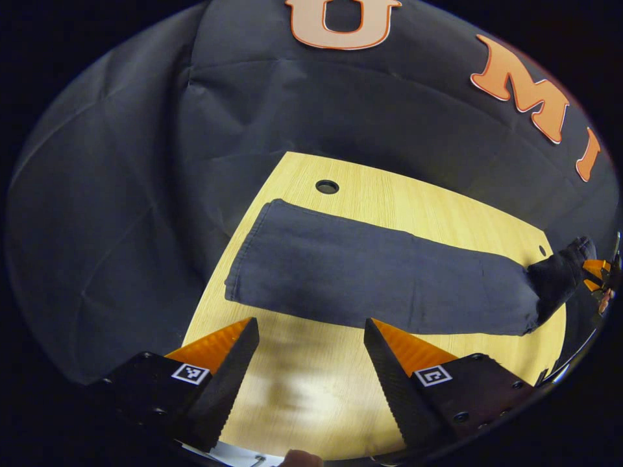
From where the picture was taken, the spot at (237, 340) is about 9.8 cm away.
Going straight from the spot at (433, 320) to the spot at (476, 325) covers 8.8 cm.
A string stretched from the spot at (263, 378) to the spot at (317, 379) would measure 5.7 cm.
The distance between the camera and the spot at (288, 369) comes out to 17.0 cm.
Of the spot at (399, 373) and the spot at (317, 379), the one nearer the lens is the spot at (399, 373).
Ranking the spot at (476, 325) and the spot at (263, 378) by depth, the farther comes out as the spot at (476, 325).
